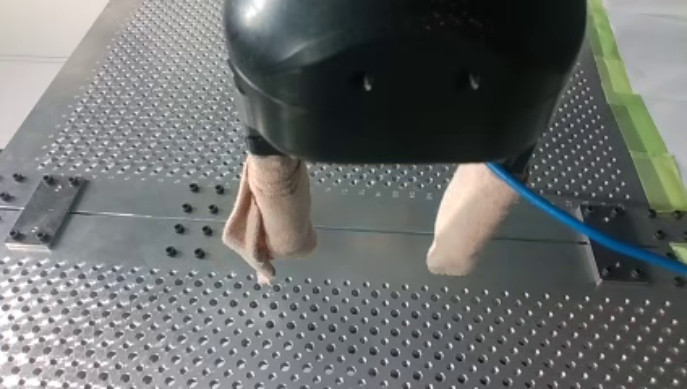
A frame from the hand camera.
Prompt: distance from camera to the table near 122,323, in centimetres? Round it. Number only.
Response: 47

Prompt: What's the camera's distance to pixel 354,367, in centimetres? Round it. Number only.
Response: 45

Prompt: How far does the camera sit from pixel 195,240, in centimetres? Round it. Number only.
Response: 53

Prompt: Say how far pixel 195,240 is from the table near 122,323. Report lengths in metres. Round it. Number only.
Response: 0.11

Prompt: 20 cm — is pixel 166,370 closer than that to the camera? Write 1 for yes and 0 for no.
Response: 0

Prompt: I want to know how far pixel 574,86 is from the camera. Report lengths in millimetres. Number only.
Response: 707

